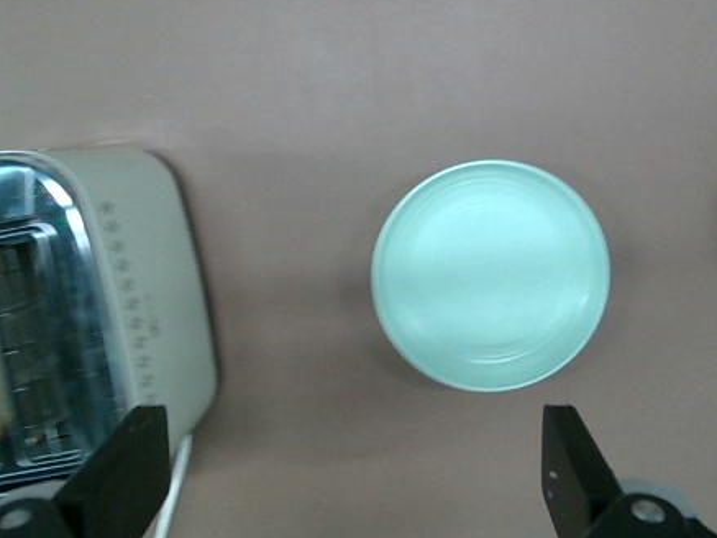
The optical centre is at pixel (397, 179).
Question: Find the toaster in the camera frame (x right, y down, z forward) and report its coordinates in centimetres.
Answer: (-19.7, 3.8, 38.1)

